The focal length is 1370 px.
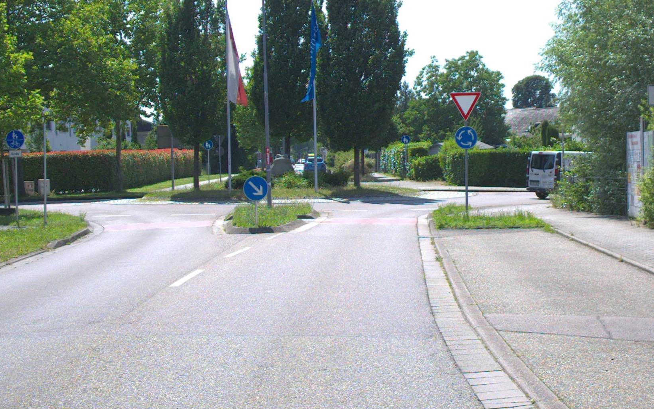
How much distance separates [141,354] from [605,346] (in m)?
3.93

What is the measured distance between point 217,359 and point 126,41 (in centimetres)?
6568

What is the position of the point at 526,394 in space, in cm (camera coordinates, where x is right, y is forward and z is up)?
(133, 920, -126)

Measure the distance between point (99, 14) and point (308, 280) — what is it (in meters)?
50.9

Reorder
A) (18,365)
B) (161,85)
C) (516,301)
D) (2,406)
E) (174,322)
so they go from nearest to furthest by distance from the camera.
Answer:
(2,406), (18,365), (174,322), (516,301), (161,85)

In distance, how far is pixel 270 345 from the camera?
11596 millimetres

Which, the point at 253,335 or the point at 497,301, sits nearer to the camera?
the point at 253,335

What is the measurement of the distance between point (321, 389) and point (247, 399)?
2.09 feet

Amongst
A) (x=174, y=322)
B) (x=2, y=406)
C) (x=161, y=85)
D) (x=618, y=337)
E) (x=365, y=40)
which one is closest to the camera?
(x=2, y=406)

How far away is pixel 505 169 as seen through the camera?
74839mm

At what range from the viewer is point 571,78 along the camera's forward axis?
3776cm

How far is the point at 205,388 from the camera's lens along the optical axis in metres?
9.48

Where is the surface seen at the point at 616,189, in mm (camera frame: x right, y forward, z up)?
(7893, 37354, 403)

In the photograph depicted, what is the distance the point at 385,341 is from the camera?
12.0 meters

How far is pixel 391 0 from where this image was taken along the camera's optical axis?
56952 mm

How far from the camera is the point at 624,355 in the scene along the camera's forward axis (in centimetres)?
1113

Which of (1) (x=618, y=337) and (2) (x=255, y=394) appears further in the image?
(1) (x=618, y=337)

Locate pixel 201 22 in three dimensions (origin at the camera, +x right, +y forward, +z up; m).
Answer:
(-5.39, 58.49, 7.73)

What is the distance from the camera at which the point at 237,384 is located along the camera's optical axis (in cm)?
963

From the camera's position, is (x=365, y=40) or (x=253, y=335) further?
(x=365, y=40)

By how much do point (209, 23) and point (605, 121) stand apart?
26223 millimetres

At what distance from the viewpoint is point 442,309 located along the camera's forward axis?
48.8 feet

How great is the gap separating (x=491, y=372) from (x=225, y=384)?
203 cm
